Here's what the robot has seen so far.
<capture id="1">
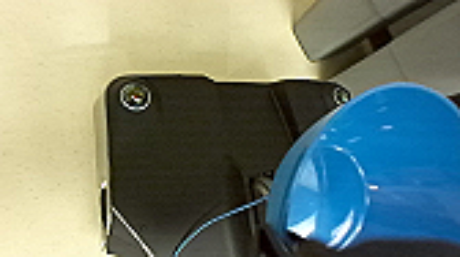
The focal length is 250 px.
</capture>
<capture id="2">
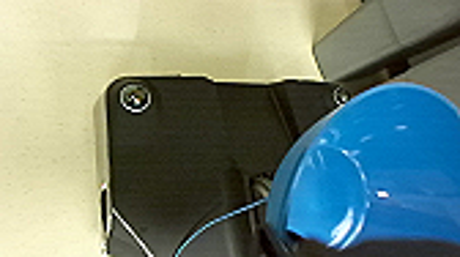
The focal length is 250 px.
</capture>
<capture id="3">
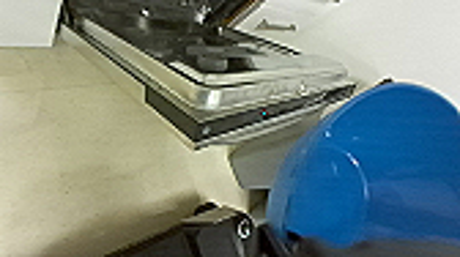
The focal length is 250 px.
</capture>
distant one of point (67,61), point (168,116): Point (67,61).
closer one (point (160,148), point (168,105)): Point (168,105).
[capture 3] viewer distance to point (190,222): 30.9 inches.
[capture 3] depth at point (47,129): 31.6 inches.
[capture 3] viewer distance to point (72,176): 32.2 inches.
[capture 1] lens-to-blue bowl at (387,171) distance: 7.5 inches.
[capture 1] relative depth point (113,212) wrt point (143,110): -2.9 inches.
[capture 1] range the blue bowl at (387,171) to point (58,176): 29.3 inches.
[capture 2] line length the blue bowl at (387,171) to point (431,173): 1.2 inches.
